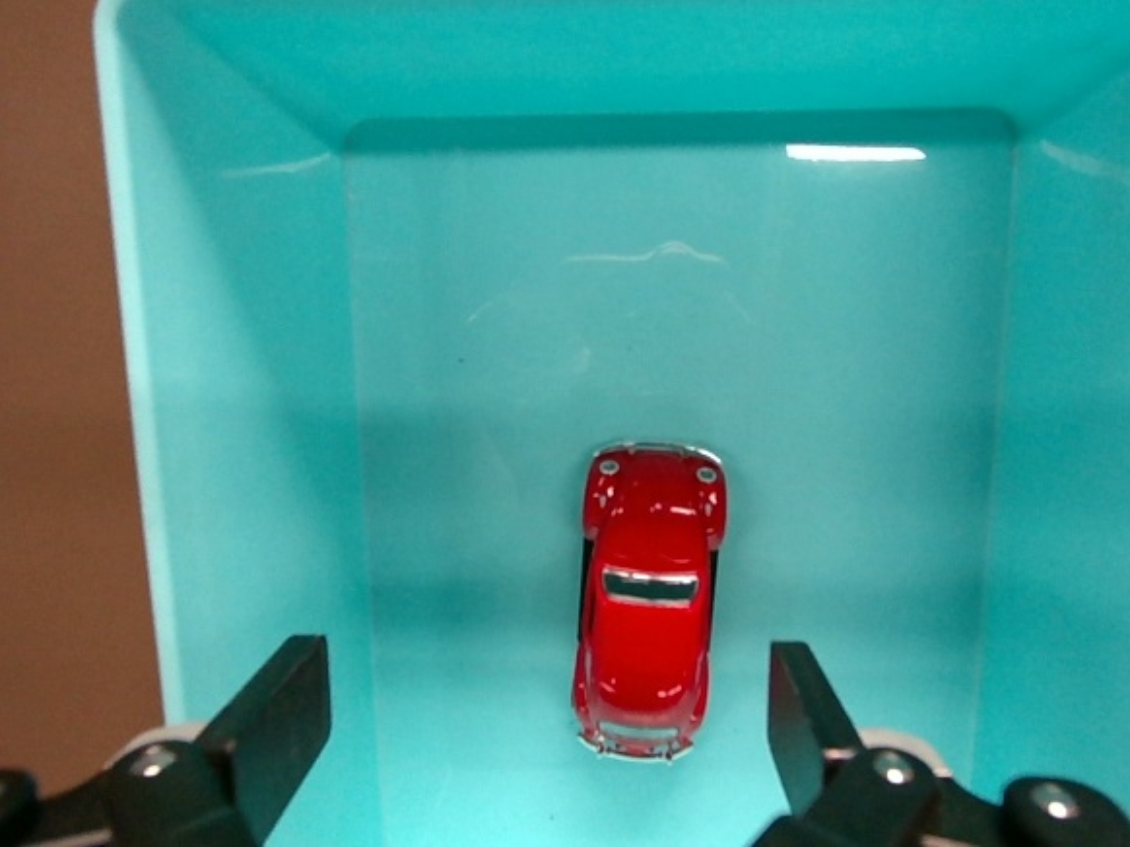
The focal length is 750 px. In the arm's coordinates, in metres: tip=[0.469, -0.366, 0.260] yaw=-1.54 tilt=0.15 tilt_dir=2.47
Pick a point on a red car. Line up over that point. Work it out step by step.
Red car: pixel (651, 597)
Going straight down, the gripper lands at: (593, 510)
Error right in the picture ≈ 0.019 m
Error up in the picture ≈ -0.019 m
Picture right, in the arm's axes = (cos(yaw), sin(yaw)) = (cos(-1.54), sin(-1.54)) = (0.031, -1.000)
Picture up, in the arm's axes = (-sin(yaw), cos(yaw)) = (1.000, 0.031)
Move = error right × picture right + error up × picture up = 0.019 × (0.031, -1.000) + (-0.019) × (1.000, 0.031) = (-0.018, -0.020) m
Goal = tip + move = (0.469, -0.366) + (-0.018, -0.020) = (0.451, -0.386) m
Distance to move = √((-0.018)² + (-0.020)²) = 0.027 m
Lined up already (within 0.02 m)? 0.027 ≥ 0.02, so no
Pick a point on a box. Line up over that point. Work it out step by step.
Box: pixel (243, 422)
Going straight down, the gripper lands at: (593, 510)
Error right in the picture ≈ -0.094 m
Error up in the picture ≈ 0.038 m
Picture right, in the arm's axes = (cos(yaw), sin(yaw)) = (cos(-1.54), sin(-1.54)) = (0.031, -1.000)
Picture up, in the arm's axes = (-sin(yaw), cos(yaw)) = (1.000, 0.031)
Move = error right × picture right + error up × picture up = -0.094 × (0.031, -1.000) + 0.038 × (1.000, 0.031) = (0.035, 0.095) m
Goal = tip + move = (0.469, -0.366) + (0.035, 0.095) = (0.504, -0.271) m
Distance to move = √(0.035² + 0.095²) = 0.101 m
Lined up already (within 0.02 m)? 0.101 ≥ 0.02, so no
